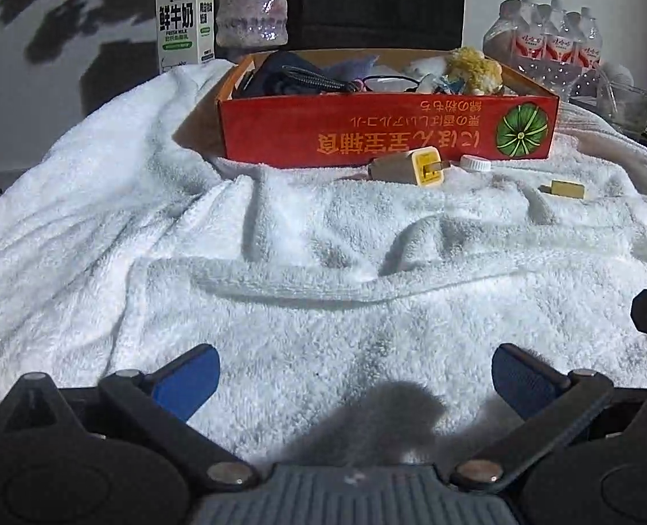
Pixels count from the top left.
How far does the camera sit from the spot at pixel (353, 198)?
around 11.9 inches
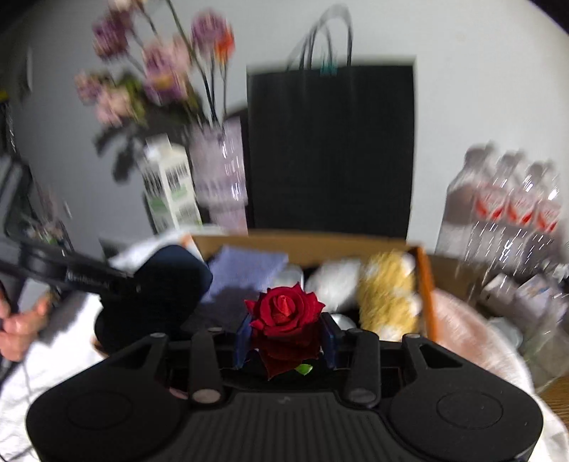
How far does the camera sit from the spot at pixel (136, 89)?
around 13.7 inches
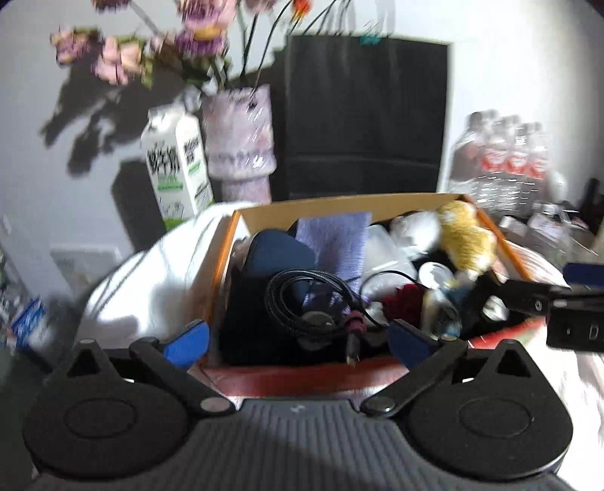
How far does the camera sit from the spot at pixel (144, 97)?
around 18.9 inches
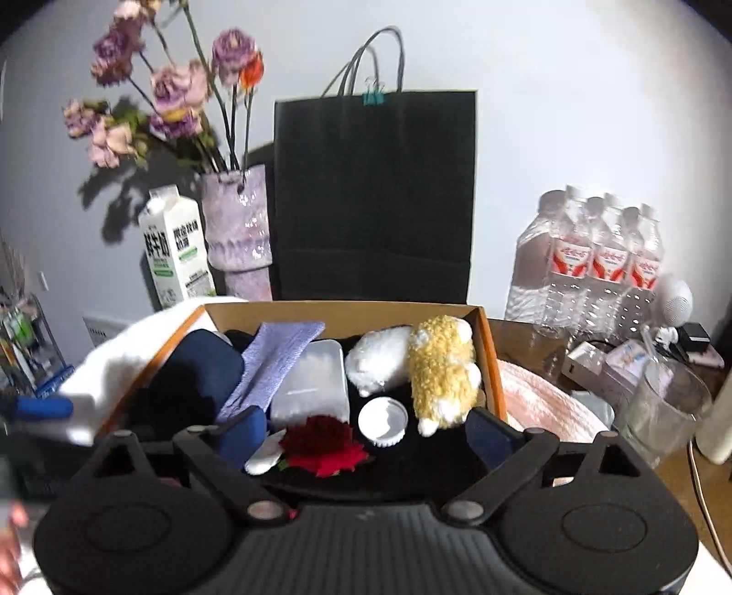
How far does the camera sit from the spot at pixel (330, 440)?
around 9.5 inches
